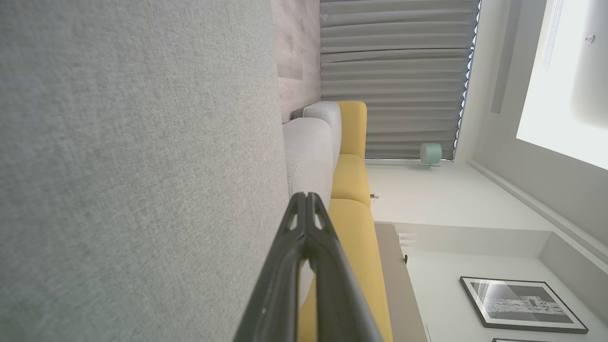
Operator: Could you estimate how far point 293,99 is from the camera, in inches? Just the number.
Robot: 76.1
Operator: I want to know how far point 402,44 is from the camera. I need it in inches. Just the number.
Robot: 122.2
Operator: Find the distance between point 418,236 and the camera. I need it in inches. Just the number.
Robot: 79.1
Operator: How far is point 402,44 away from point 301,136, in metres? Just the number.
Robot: 3.030
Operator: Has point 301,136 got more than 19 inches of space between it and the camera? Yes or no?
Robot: yes
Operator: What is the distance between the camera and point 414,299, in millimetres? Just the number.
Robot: 1283
